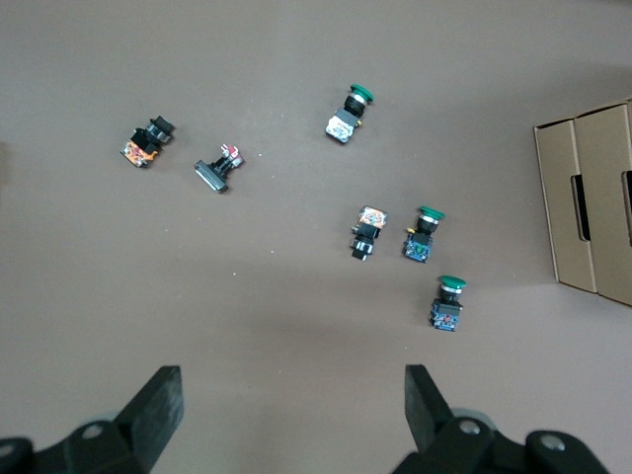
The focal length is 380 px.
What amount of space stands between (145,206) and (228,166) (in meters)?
0.144

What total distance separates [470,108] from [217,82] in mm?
373

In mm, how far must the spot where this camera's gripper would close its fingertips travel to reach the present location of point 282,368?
464

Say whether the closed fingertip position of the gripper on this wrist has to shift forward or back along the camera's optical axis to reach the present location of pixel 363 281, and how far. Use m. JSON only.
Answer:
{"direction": "forward", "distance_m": 0.423}

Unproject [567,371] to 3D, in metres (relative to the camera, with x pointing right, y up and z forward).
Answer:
(0.397, -0.213, 0.603)

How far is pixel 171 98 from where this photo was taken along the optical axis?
0.557 metres

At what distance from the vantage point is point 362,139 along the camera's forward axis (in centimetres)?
56.5

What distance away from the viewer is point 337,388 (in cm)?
60.6

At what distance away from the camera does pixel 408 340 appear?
597 mm

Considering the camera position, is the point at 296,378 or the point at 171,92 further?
the point at 296,378

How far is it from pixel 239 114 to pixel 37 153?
0.310 meters

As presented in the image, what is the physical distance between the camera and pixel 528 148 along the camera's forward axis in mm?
566

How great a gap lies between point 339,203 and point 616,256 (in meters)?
0.355

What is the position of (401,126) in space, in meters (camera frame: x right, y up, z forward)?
(0.122, 0.165, 0.563)

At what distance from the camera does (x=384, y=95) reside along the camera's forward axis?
558 mm

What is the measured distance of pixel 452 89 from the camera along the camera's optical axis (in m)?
0.557

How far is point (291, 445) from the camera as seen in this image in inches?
24.26

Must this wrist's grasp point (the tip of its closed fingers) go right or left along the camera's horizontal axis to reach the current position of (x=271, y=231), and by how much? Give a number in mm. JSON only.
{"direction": "left", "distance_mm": 61}

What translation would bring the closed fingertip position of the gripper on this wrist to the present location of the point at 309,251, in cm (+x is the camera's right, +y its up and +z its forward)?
(-0.3, 4.0, 41.8)

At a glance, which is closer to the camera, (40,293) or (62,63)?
(62,63)

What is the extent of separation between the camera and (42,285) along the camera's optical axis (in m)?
0.587

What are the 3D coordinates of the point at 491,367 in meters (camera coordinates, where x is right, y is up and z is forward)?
(0.274, -0.205, 0.602)

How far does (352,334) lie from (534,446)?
0.510 metres

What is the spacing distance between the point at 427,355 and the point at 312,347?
0.593 feet
